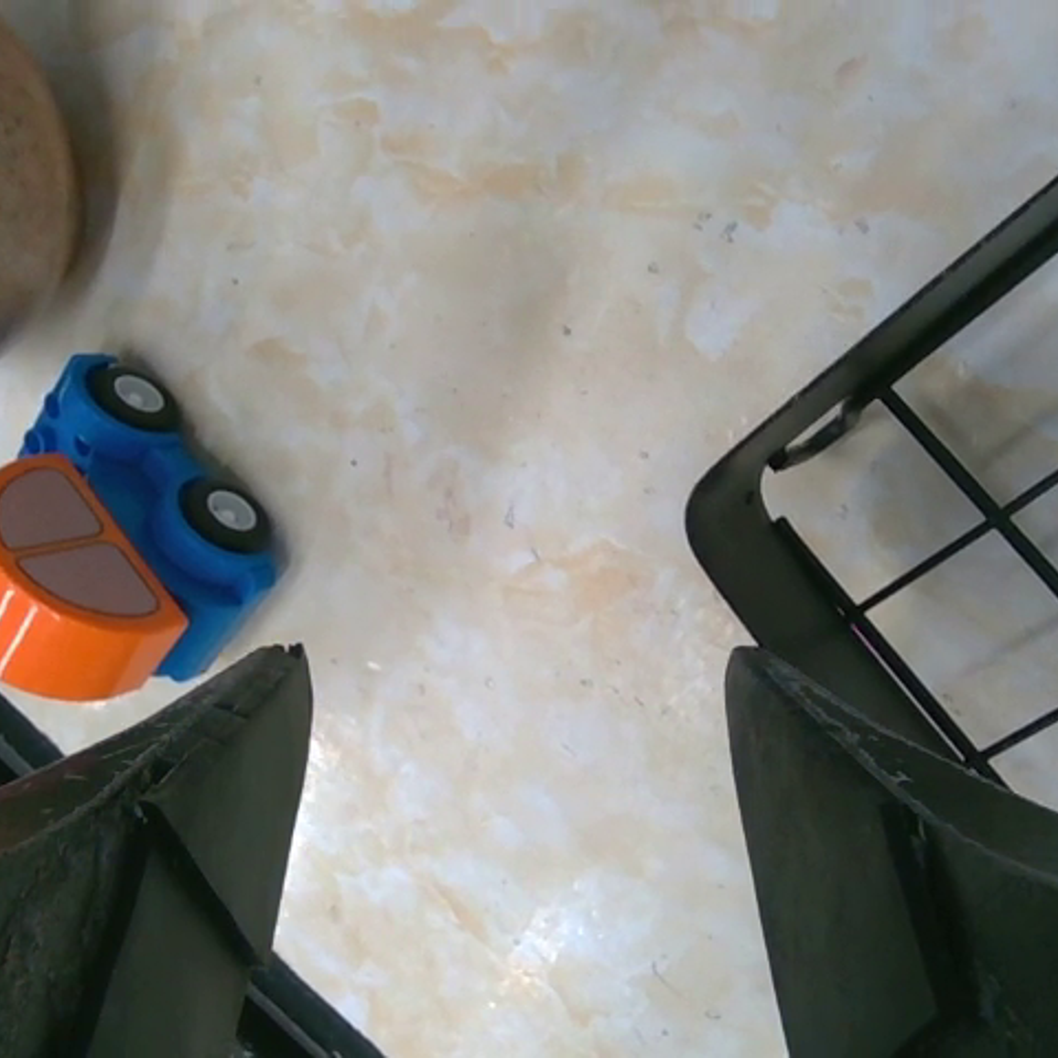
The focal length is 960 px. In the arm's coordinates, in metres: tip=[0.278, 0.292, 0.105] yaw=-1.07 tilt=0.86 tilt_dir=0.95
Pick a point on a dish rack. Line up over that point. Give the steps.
Dish rack: at (812, 622)
Spot straight below the gripper: (686, 582)
Error right in the image ≈ 0.032 m
Error up in the image ≈ -0.005 m
Image right, in the arm's axes = (cos(yaw), sin(yaw)) = (cos(-1.07), sin(-1.07)) = (0.480, -0.877)
Image up, in the arm's axes = (-sin(yaw), cos(yaw)) = (0.877, 0.480)
Move = error right × image right + error up × image up = 0.032 × (0.480, -0.877) + (-0.005) × (0.877, 0.480) = (0.011, -0.030) m
Goal = tip + move = (0.278, 0.292) + (0.011, -0.030) = (0.289, 0.262) m
Length of the move = √(0.011² + (-0.030)²) = 0.032 m
Lined up before moving (within 0.02 m)? 0.032 ≥ 0.02, so no
